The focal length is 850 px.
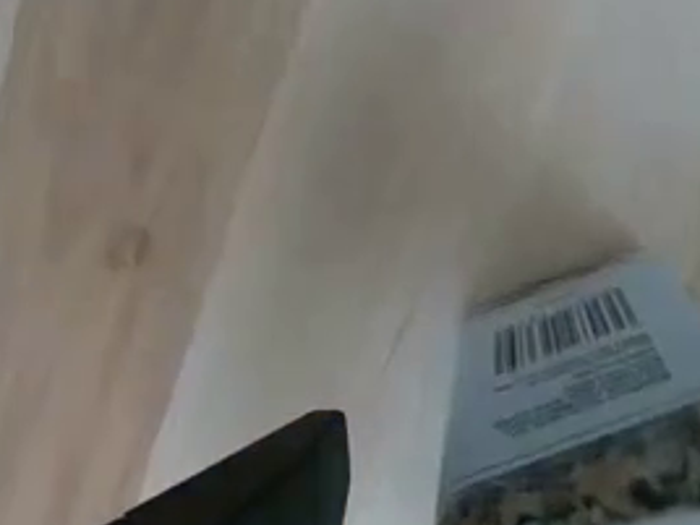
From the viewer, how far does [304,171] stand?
0.16 metres

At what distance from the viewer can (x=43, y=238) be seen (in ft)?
0.57

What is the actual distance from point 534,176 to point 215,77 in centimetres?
6.0

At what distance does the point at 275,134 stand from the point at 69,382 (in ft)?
0.22

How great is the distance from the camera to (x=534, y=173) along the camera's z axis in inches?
6.16

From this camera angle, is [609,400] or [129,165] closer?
[609,400]

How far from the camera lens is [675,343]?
11.3 cm

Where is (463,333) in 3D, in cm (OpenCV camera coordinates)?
(2.2, 1.4, 16.0)

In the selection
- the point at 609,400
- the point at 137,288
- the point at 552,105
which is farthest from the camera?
the point at 137,288

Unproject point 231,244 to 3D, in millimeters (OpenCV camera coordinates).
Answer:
(-21, -3, 169)

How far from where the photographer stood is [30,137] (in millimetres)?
169

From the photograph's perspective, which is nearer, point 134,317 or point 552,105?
point 552,105

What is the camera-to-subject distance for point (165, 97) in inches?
6.45

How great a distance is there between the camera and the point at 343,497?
4.21 inches

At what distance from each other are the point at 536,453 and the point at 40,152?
113 mm

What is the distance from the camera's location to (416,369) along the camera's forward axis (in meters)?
0.17

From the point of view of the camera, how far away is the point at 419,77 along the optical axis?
0.510 ft

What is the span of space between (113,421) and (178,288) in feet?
0.11

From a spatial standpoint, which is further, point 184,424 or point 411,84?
point 184,424

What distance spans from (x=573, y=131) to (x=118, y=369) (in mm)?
100

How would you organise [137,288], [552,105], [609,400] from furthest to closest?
[137,288], [552,105], [609,400]

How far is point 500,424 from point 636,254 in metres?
0.06

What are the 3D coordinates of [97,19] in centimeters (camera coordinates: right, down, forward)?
(-4.2, -4.2, 16.2)
